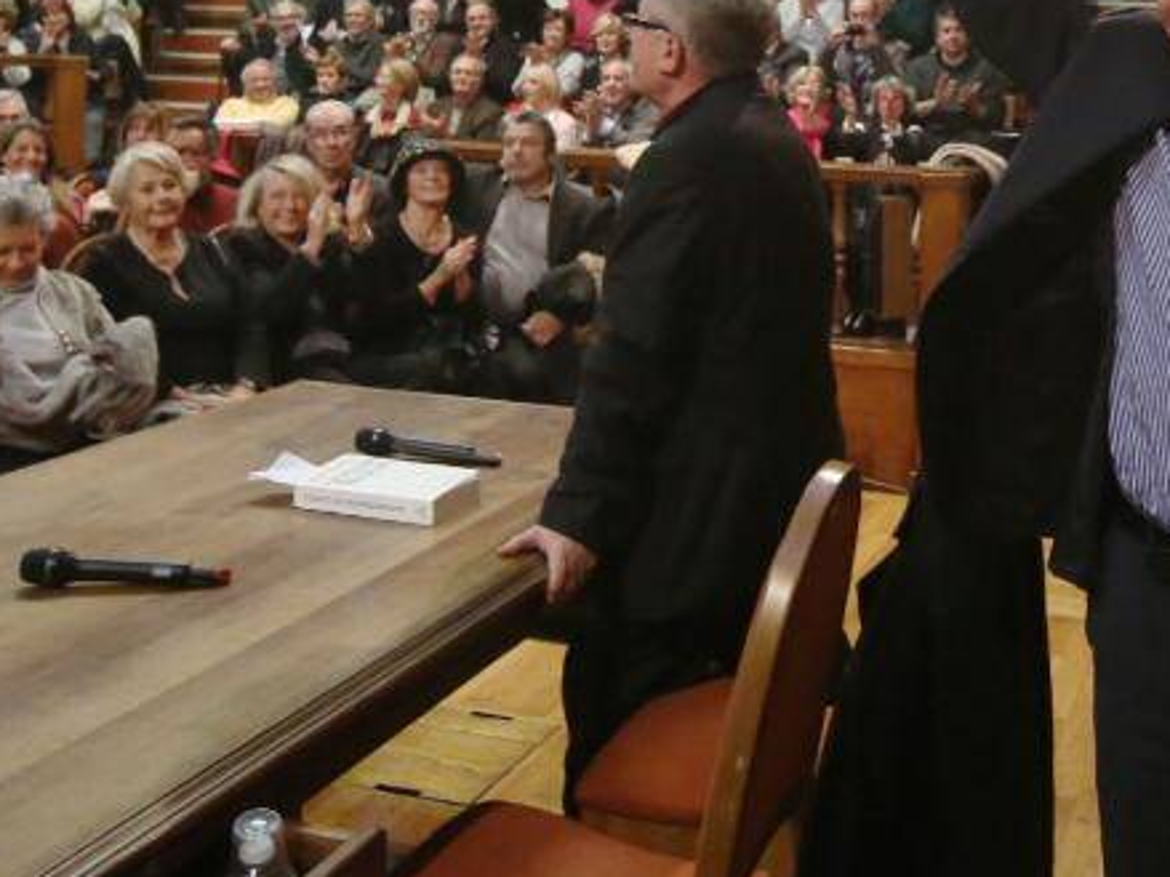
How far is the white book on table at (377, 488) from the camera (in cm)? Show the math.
Opposite edges: (255, 469), (462, 499)
Physical size parallel to the image plane: about 28.4 cm
Size in pixels = sqrt((462 - 255)^2 + (499 - 469)^2) = 209 px
Focal length: about 1800 px
Distance = focal length * physical size / size in pixels = 1800 * 28.4 / 209 = 244.6 cm
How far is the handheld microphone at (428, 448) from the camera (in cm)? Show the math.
Opposite edges: (354, 437), (500, 466)
Physical size parallel to the image plane: about 22.6 cm
Size in pixels = sqrt((500 - 354)^2 + (466 - 437)^2) = 149 px
Distance = focal length * physical size / size in pixels = 1800 * 22.6 / 149 = 273.0 cm
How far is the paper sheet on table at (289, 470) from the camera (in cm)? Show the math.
Opposite edges: (248, 477), (321, 465)
Physical size parallel to the image plane: about 10.4 cm
Size in pixels = sqrt((321 - 248)^2 + (477 - 465)^2) = 74 px
Distance = focal length * physical size / size in pixels = 1800 * 10.4 / 74 = 253.0 cm
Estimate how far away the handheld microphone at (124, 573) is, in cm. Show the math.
Opposite edges: (17, 569), (228, 569)
Physical size parallel to the image plane: about 23.9 cm
Size in pixels = 228 - 17 = 211 px
Distance = focal length * physical size / size in pixels = 1800 * 23.9 / 211 = 203.9 cm
